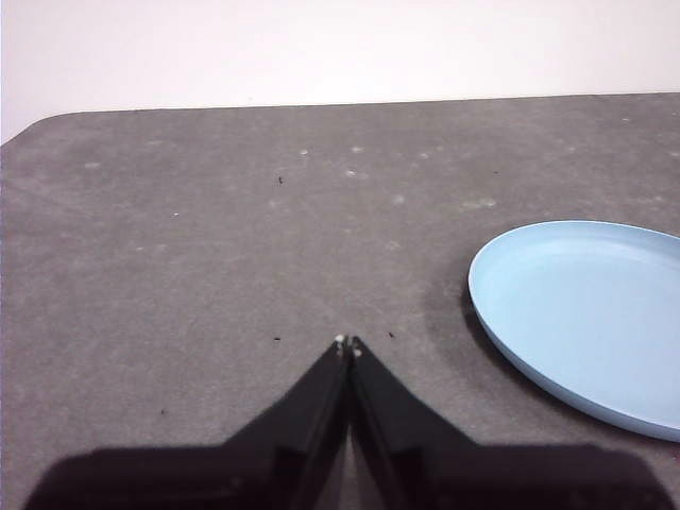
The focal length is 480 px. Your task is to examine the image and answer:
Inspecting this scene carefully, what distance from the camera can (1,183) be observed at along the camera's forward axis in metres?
0.504

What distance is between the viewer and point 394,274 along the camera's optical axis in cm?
36.7

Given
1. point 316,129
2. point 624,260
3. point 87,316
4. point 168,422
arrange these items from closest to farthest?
point 168,422, point 87,316, point 624,260, point 316,129

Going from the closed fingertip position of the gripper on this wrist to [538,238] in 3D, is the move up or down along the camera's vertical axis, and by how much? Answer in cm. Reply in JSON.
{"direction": "up", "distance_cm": 4.0}

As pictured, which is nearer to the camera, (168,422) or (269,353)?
(168,422)

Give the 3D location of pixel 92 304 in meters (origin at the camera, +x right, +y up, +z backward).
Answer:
(-0.177, -0.034, -0.337)

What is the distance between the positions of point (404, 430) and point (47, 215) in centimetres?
46.6

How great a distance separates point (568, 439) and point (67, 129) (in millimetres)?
688

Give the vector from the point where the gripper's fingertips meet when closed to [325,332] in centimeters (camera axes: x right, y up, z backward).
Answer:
(-1.5, -2.3, -18.1)

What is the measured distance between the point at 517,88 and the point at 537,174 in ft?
1.019

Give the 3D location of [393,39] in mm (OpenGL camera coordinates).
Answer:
(67, 317, -710)

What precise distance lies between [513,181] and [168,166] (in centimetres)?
37.8

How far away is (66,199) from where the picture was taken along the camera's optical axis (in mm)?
472

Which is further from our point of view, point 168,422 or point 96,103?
point 96,103

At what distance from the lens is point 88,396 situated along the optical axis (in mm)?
269

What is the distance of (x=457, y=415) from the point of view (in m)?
0.258

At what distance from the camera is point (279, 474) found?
58 mm

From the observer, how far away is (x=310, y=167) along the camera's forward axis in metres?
0.541

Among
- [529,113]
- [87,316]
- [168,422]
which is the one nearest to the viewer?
[168,422]

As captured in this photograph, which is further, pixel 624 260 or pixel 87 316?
pixel 624 260

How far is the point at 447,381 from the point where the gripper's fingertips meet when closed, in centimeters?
16.3

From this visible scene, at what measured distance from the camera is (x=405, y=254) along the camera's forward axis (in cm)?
39.2

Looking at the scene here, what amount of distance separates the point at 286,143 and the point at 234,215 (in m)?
0.189

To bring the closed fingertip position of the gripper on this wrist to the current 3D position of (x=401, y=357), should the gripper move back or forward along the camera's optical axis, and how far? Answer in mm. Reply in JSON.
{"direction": "forward", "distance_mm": 161}

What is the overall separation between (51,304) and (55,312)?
0.012m

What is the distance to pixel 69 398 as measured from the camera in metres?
0.267

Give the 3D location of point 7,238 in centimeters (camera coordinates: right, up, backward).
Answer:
(-28.9, 1.5, -41.1)
